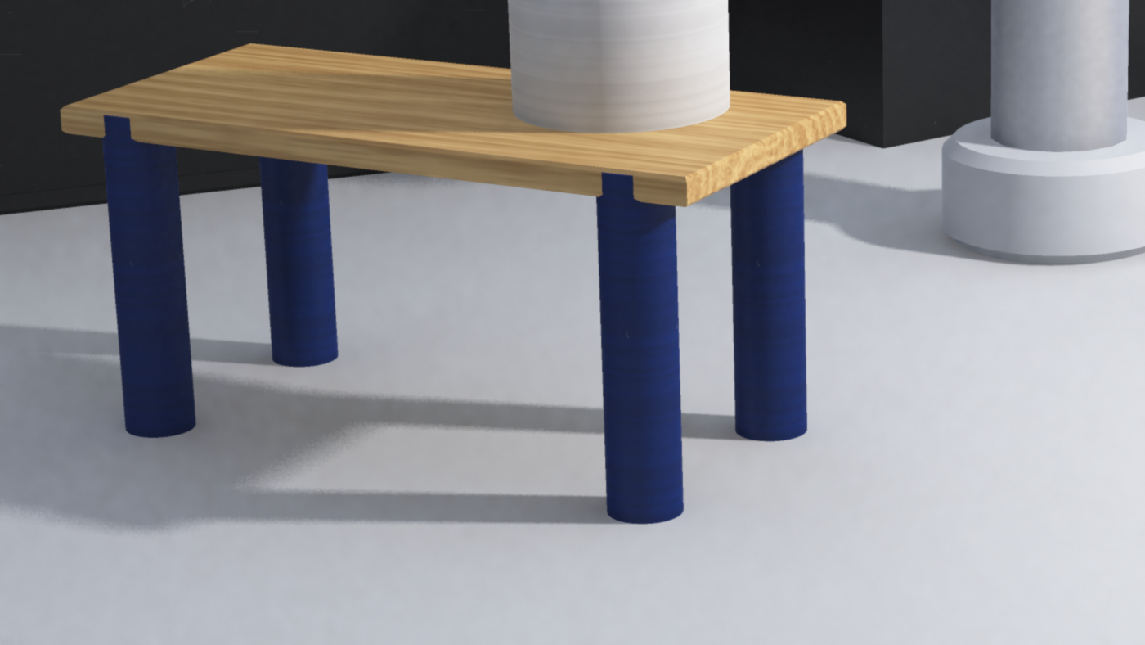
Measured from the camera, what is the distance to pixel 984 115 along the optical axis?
4.101 feet

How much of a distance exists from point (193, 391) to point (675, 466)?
0.537 feet

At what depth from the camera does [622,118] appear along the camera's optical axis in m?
0.863

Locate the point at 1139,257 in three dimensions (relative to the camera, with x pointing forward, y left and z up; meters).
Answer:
(1.075, -0.188, 0.022)

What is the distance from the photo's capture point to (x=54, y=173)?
117.7 centimetres

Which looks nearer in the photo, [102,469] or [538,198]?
[102,469]

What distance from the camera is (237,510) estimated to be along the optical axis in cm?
87.4

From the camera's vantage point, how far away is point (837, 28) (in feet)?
4.061

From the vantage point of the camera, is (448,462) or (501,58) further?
(501,58)

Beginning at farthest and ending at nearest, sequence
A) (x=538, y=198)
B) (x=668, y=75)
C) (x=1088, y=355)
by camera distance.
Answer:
(x=538, y=198) > (x=1088, y=355) > (x=668, y=75)

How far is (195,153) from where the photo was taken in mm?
1190

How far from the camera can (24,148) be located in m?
1.169

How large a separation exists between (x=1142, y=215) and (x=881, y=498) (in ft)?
0.801

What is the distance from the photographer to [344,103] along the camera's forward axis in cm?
90.9

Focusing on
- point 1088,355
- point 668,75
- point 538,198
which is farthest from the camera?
point 538,198

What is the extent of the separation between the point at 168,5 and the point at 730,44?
0.251m

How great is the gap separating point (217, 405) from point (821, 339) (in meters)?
0.188

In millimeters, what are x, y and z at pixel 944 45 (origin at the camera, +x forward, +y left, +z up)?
(1231, -141, 105)

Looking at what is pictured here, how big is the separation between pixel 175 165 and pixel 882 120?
384 mm

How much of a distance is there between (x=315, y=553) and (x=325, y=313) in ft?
0.537

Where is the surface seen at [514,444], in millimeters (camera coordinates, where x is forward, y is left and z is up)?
(917, 17, -34)

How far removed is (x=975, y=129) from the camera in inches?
43.52

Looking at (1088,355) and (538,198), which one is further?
(538,198)
